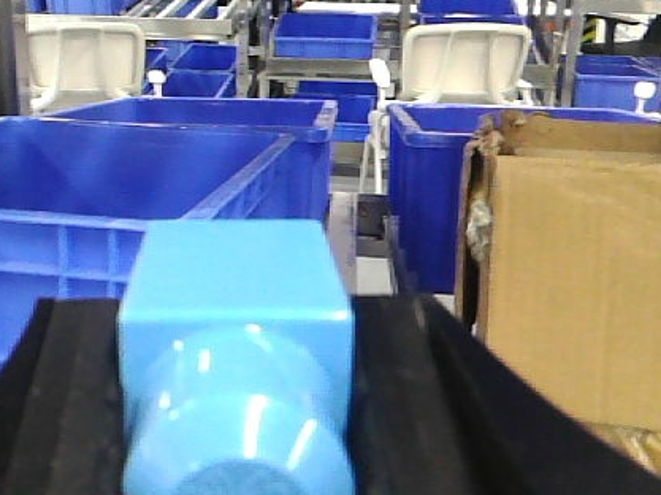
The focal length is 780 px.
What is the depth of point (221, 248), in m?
0.116
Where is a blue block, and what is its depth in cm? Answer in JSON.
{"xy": [236, 329], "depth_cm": 9.8}
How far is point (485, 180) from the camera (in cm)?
48.1
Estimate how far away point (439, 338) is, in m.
0.102
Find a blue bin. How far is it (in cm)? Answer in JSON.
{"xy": [419, 162], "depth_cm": 86.2}
